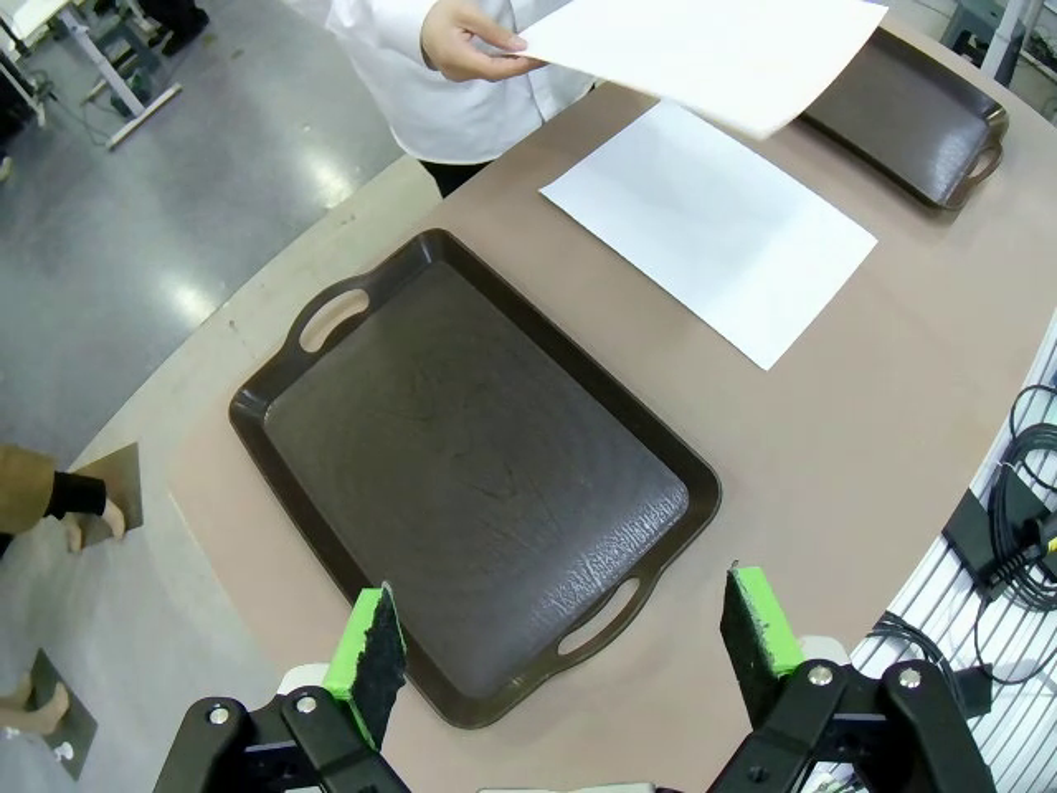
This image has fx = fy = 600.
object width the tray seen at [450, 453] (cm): 29.2
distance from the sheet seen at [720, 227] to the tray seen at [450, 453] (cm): 35.1
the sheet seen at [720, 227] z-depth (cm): 57.1
